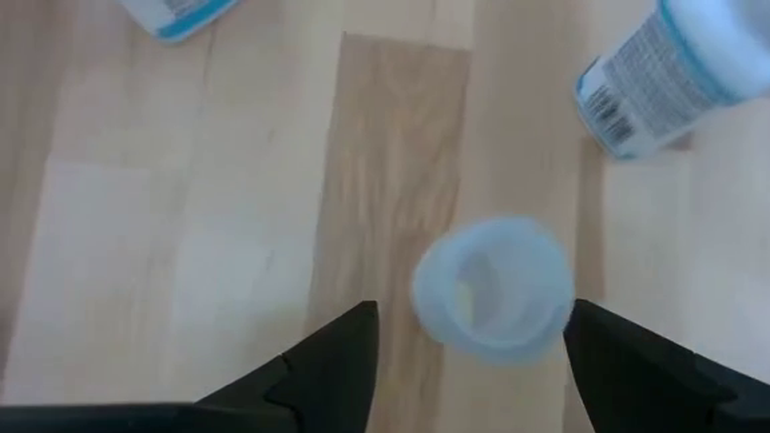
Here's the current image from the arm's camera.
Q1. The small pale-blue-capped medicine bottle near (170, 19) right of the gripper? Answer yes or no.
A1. no

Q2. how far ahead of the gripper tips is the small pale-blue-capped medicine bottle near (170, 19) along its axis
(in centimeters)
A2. 5.3 cm

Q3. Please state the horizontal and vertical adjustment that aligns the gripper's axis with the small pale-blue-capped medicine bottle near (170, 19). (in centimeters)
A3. left: 9.2 cm / up: 7.6 cm

